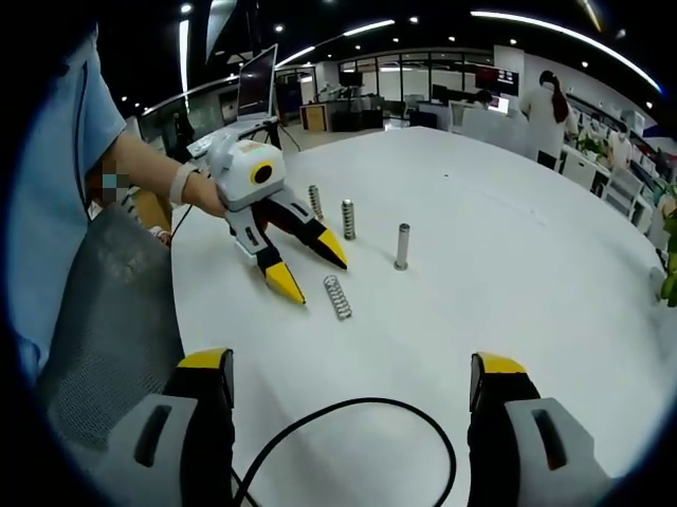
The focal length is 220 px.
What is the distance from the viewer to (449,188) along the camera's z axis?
421 mm

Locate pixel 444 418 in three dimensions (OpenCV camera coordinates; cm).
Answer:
(7.8, 13.0, 13.3)

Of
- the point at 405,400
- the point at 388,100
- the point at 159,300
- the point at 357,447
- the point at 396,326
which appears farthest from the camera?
the point at 388,100

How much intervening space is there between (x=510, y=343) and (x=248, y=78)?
3.181 ft

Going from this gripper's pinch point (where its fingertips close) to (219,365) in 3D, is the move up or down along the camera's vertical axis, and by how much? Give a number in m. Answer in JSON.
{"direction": "up", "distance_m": 0.020}

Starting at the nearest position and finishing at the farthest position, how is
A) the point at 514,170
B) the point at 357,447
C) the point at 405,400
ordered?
the point at 357,447 < the point at 405,400 < the point at 514,170

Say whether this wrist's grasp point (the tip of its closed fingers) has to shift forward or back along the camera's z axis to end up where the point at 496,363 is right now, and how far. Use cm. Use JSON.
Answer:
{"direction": "back", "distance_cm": 5.9}

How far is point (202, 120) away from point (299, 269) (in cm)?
614.4

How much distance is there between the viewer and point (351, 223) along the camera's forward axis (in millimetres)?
293

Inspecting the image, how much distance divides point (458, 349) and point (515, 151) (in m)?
1.14

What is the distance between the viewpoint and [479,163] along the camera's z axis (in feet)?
1.82

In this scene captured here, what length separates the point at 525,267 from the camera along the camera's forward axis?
0.24 meters

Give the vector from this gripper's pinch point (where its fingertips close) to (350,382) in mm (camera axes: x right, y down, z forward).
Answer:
(-1, 44, 43)

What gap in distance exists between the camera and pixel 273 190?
25.1 cm

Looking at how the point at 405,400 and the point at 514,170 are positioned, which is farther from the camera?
the point at 514,170

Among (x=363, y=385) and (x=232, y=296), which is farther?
(x=232, y=296)

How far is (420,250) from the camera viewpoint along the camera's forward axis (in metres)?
0.28

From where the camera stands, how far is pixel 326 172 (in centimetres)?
52.5

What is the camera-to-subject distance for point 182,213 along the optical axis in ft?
1.53

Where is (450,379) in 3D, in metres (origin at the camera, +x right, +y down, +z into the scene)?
(0.089, 0.106, 0.158)

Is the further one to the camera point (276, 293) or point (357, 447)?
point (276, 293)

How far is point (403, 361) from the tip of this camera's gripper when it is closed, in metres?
0.08

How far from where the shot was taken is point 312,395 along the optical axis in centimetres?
16.1

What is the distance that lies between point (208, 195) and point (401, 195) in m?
0.32

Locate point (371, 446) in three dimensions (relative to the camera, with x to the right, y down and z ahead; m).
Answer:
(0.019, 0.144, 0.125)

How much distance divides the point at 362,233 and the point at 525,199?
0.41 m

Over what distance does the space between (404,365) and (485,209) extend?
0.33m
